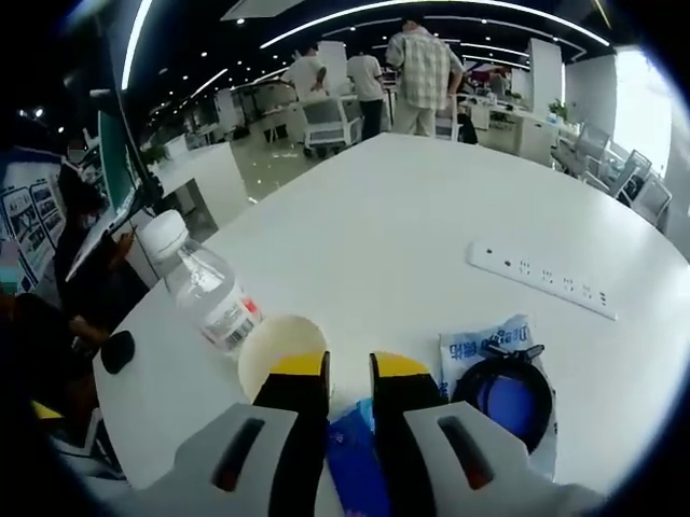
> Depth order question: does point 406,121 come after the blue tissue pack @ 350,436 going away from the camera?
yes
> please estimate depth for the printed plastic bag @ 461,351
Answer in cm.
Roughly 18.0 centimeters.
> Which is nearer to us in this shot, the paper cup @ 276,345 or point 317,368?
Point 317,368 is nearer.
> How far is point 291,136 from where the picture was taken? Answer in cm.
Depth: 418.7 centimeters.
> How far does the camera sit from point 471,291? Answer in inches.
Its depth is about 9.7 inches.
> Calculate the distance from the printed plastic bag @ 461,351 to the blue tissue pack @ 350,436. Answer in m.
Around 0.124 meters, point to point.
